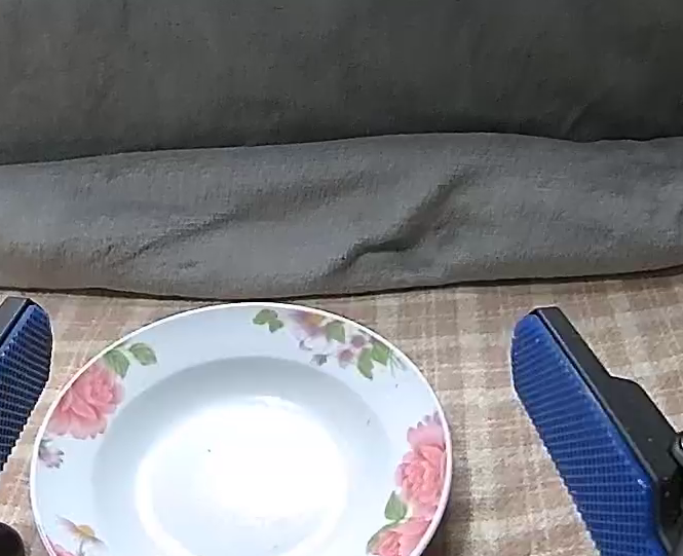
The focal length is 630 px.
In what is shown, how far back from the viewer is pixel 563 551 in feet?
0.815

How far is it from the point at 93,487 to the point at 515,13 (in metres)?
0.329

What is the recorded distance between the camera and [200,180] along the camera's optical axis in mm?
369

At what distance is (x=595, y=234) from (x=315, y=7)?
0.692 feet

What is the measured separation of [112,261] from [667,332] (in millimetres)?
333

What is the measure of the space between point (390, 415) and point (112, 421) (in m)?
0.131

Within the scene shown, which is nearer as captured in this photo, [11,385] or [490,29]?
[11,385]

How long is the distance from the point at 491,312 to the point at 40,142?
0.307 m

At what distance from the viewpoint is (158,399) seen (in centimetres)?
30.5

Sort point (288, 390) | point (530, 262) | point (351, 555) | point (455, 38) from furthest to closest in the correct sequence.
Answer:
point (530, 262), point (455, 38), point (288, 390), point (351, 555)

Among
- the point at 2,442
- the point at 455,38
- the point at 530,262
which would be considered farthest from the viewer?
the point at 530,262

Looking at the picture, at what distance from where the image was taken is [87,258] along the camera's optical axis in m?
0.365

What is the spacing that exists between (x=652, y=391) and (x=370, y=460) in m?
0.156

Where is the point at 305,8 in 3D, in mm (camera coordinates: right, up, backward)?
(-19, 148, -327)

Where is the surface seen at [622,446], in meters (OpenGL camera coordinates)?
(0.039, -0.025, -0.081)

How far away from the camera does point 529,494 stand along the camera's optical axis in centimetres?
27.4

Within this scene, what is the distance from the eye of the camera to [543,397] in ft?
0.343

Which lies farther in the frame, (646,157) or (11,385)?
(646,157)

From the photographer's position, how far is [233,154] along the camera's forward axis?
0.373m

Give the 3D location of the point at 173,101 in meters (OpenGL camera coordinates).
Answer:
(-0.102, 0.106, -0.363)

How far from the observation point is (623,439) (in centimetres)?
8.2

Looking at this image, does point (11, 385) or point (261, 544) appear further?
point (261, 544)

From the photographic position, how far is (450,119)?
374 mm
